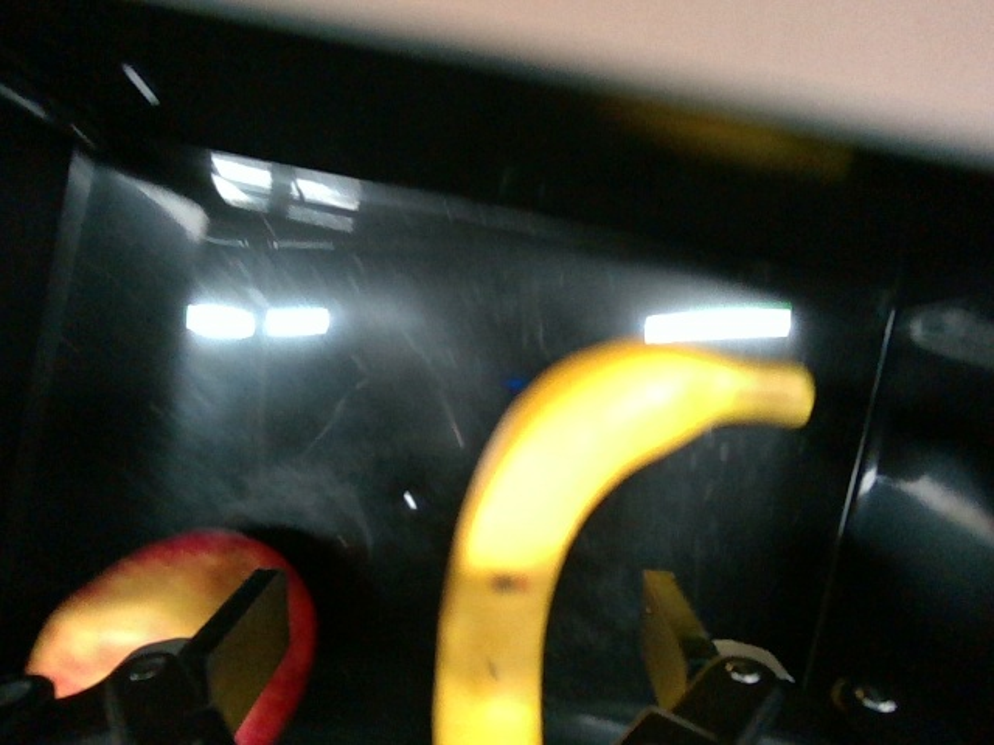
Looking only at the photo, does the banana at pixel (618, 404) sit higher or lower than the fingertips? higher
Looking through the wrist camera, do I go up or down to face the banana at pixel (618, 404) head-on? up
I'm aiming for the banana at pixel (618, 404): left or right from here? right
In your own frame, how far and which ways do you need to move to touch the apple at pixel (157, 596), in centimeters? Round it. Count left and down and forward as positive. (8, -1, -1)
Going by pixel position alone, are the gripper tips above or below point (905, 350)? below
